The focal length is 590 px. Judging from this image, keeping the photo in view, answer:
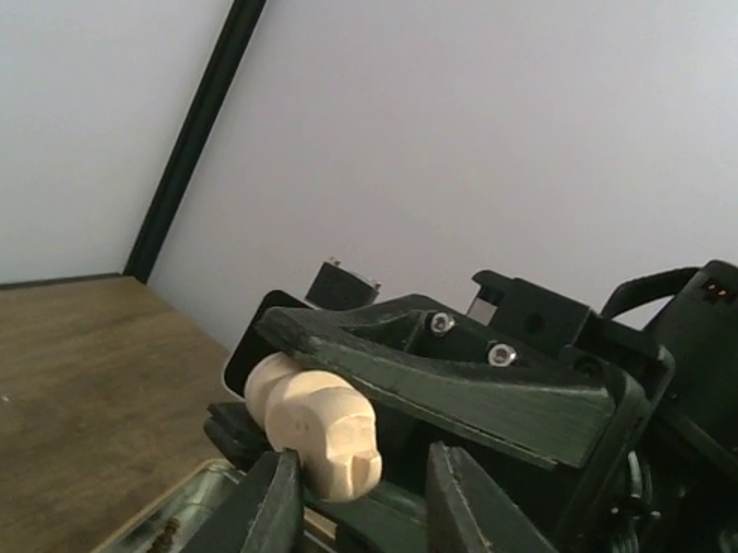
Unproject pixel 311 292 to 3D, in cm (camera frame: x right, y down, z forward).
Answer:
(-2.1, 0.6, 21.9)

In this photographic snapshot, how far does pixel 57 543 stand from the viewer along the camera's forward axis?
43.0cm

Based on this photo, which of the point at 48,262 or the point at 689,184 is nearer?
the point at 689,184

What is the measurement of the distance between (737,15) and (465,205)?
0.341 meters

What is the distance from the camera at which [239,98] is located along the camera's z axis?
0.833 m

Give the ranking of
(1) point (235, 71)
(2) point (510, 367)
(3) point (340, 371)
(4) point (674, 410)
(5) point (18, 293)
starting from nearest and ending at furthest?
(3) point (340, 371)
(2) point (510, 367)
(4) point (674, 410)
(5) point (18, 293)
(1) point (235, 71)

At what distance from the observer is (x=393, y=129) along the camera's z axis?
2.459 feet

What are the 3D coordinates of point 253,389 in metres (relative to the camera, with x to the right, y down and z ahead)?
(-0.022, 0.022, 0.113)

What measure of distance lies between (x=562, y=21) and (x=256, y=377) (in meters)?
0.677

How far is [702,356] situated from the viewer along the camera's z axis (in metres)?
0.205

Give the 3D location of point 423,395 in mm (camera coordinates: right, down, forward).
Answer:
(11, 24, 118)

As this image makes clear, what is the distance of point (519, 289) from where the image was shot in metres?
0.181

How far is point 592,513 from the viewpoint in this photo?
154 millimetres

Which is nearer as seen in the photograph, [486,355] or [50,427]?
[486,355]

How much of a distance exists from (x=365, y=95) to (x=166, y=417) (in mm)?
459

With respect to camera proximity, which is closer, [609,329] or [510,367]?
[510,367]

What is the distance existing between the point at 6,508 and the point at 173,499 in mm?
120

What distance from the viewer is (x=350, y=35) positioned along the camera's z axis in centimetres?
76.2

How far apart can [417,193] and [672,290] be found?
529mm

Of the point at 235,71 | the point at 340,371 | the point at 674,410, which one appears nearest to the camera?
the point at 340,371

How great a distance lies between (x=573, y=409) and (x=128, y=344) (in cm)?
66.2

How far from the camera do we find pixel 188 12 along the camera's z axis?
0.737 meters

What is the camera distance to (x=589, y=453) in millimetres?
137
